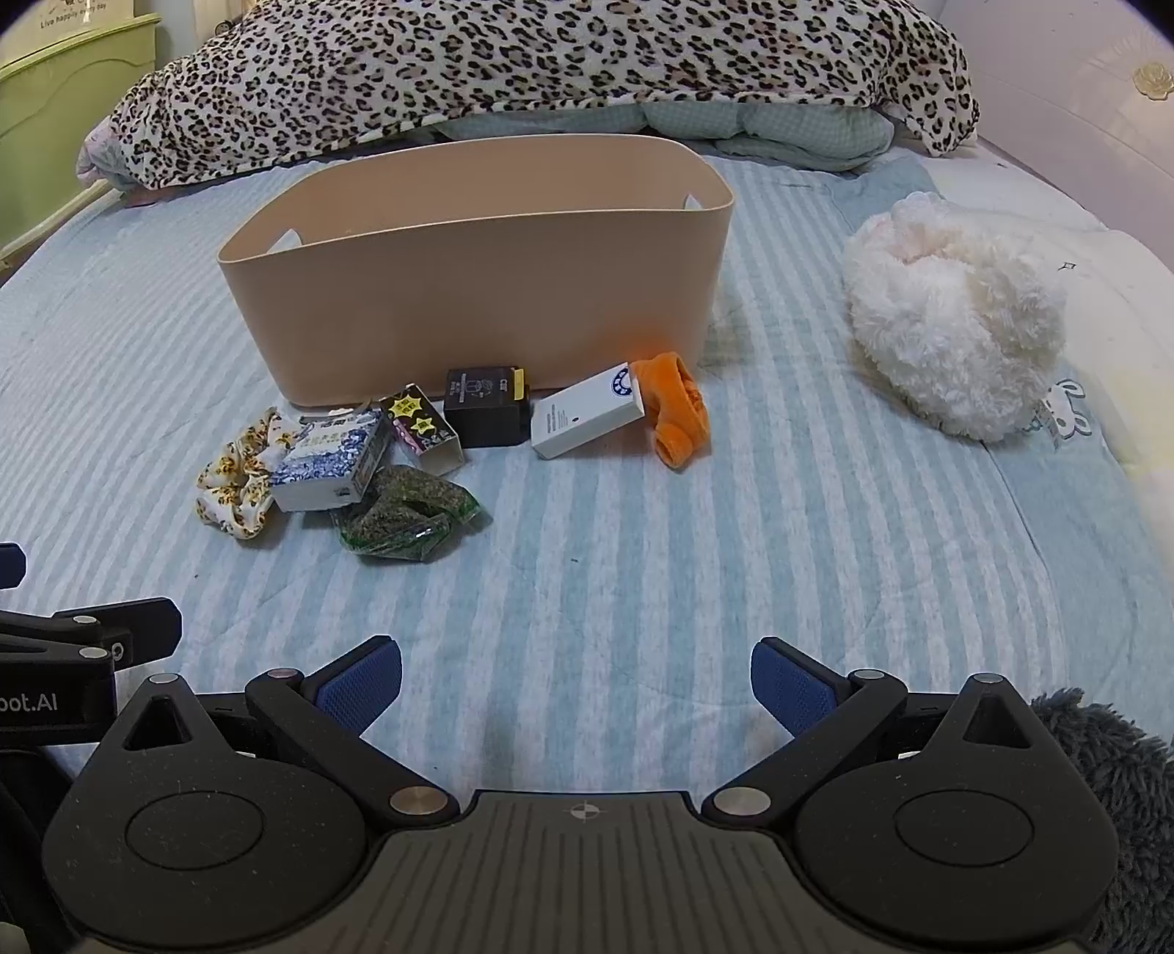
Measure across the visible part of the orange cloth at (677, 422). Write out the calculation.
Actual span ≈ 6.1 cm
Edges: (658, 354), (689, 462)
Span in pixels = √((689 − 658)² + (462 − 354)²) = 112 px
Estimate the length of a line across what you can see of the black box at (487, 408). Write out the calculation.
Actual span ≈ 4.4 cm
Edges: (485, 367), (490, 447)
Span in pixels = √((490 − 485)² + (447 − 367)²) = 80 px
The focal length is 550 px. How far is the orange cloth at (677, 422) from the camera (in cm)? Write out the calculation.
Distance from the camera = focal length × actual span / span in pixels = 550 × 6.1 / 112 = 30.0 cm
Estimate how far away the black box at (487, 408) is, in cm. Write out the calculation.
Distance from the camera = focal length × actual span / span in pixels = 550 × 4.4 / 80 = 30.2 cm
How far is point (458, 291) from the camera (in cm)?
24.8
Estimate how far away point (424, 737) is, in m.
0.214
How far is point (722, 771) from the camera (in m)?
0.207
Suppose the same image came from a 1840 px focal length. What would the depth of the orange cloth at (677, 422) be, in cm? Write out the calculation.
Distance from the camera = focal length × actual span / span in pixels = 1840 × 6.1 / 112 = 100.2 cm
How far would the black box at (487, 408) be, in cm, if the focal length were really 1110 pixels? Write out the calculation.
Distance from the camera = focal length × actual span / span in pixels = 1110 × 4.4 / 80 = 61.0 cm
